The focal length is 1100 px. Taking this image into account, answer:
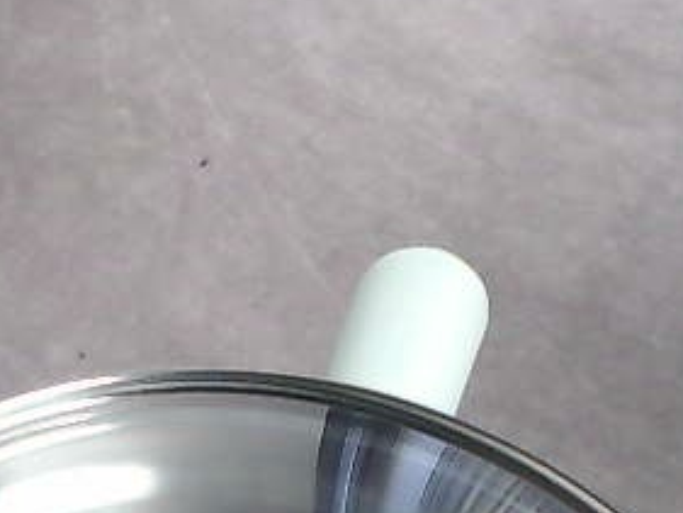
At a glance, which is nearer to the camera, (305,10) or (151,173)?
(151,173)

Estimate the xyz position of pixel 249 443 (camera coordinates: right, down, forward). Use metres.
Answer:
(-0.016, 0.032, 0.188)

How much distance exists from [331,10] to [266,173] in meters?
0.143

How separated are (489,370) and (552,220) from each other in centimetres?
9.9

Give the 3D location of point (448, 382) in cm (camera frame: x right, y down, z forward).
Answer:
(2.3, 2.7, 24.0)

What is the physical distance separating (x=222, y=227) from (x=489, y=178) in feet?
0.406

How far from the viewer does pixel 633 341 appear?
0.431m

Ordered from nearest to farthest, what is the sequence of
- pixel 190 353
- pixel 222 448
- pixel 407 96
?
pixel 222 448 < pixel 190 353 < pixel 407 96

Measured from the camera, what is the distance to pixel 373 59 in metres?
0.556

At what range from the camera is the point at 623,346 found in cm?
42.8

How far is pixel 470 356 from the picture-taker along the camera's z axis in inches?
9.92

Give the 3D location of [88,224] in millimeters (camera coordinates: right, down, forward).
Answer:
(-101, -13, 437)

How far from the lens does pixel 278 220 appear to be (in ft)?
1.496

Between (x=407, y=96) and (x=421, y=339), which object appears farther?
(x=407, y=96)

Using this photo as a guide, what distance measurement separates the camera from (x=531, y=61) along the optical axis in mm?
573

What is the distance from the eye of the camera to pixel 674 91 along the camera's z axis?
1.872ft

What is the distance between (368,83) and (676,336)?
19.2 centimetres

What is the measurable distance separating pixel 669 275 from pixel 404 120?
13.8 centimetres

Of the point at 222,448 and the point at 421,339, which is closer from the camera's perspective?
the point at 222,448

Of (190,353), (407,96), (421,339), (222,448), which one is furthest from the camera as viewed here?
(407,96)

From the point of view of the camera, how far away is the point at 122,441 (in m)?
0.183

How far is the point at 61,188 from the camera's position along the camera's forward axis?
0.451 m

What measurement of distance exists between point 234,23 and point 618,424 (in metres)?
0.286
